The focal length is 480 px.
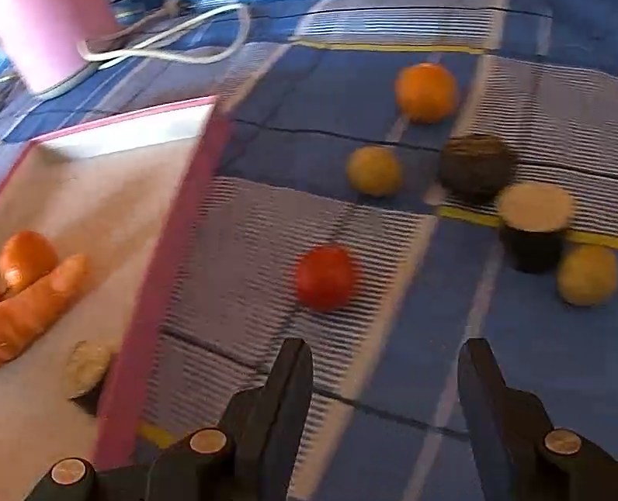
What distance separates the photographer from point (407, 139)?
28.0cm

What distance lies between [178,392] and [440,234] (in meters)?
0.15

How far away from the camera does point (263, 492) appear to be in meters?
0.07

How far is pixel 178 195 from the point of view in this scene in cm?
25.2

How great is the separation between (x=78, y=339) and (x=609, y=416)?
25.8 centimetres

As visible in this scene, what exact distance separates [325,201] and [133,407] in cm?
14.8

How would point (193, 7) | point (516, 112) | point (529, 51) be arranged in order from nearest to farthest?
point (516, 112) → point (529, 51) → point (193, 7)

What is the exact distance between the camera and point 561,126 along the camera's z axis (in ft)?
0.82

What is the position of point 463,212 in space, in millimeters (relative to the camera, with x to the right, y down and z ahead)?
(78, -19, 233)

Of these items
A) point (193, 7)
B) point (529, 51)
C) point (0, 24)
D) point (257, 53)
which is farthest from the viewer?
point (193, 7)

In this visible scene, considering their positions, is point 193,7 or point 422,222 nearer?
point 422,222

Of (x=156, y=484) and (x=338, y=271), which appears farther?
(x=338, y=271)

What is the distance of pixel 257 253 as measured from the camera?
0.822 ft

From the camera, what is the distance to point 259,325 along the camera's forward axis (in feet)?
0.72

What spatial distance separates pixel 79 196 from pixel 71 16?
0.28 m

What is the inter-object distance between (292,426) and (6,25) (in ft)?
1.91

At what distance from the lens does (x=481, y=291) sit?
0.20 meters

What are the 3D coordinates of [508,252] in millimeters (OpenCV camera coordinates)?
(92, 2, 209)

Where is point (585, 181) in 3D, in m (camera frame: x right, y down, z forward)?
(0.146, -0.036, 0.222)

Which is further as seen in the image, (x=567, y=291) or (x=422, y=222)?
(x=422, y=222)

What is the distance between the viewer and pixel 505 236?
0.20 metres

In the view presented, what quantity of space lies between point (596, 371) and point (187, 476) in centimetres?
16.1

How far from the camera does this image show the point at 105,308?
250mm
